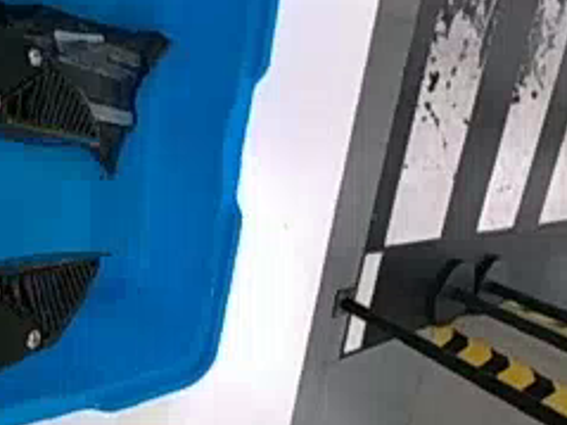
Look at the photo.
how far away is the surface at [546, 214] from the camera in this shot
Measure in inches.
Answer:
about 119.4 in
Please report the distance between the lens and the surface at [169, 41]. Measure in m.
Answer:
about 0.307 m
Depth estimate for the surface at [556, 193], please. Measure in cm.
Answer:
about 302.4 cm
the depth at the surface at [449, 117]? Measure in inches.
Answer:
about 79.5 in
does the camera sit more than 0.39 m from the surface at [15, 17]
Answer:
nope
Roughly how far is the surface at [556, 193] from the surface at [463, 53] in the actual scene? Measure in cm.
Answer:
about 148.4 cm
